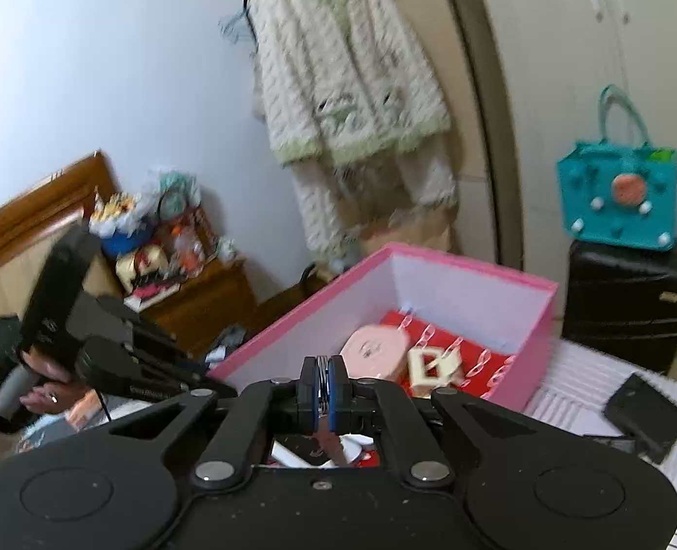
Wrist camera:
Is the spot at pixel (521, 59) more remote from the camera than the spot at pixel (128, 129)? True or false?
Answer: False.
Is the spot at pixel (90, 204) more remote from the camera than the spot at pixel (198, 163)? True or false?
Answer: False.
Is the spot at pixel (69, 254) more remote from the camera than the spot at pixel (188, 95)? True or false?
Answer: False.
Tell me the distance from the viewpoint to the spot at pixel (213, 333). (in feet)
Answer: 4.2 ft.
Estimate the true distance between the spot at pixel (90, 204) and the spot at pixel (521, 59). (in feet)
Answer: 5.1 ft.
